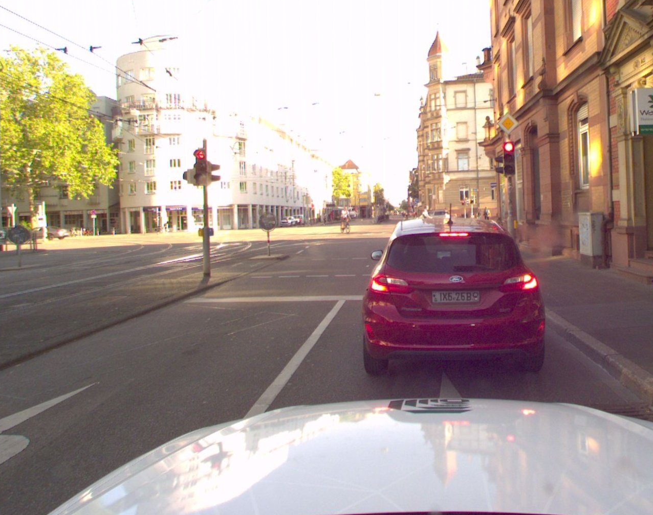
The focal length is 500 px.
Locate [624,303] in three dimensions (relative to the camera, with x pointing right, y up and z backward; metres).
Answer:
(4.31, -0.69, -6.60)

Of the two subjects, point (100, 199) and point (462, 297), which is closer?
point (462, 297)

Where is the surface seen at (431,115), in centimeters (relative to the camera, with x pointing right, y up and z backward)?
(1352, 1792, -6076)

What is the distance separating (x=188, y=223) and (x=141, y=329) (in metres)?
62.1

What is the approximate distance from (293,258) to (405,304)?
1366 centimetres

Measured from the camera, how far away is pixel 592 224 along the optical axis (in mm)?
10264

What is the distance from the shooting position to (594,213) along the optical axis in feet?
33.6

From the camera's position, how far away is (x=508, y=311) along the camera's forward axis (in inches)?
162

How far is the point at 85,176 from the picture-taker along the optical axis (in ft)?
206

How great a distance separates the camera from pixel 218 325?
24.2 ft

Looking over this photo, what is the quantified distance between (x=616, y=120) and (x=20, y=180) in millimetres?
76953

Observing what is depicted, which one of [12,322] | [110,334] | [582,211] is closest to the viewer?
[110,334]

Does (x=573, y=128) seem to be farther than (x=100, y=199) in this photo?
No

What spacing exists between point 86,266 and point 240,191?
5353 centimetres

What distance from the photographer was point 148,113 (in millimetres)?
66124

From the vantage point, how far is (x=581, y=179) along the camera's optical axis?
40.6 feet

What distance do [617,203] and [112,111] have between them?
2790 inches

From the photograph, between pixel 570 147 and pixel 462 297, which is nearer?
pixel 462 297

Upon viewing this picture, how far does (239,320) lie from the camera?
300 inches

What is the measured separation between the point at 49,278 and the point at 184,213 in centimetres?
5759

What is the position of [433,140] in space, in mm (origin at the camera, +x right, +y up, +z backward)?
(13818, 14852, -61183)

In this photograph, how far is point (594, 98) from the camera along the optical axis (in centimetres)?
1045

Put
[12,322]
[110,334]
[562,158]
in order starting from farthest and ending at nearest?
[562,158], [12,322], [110,334]
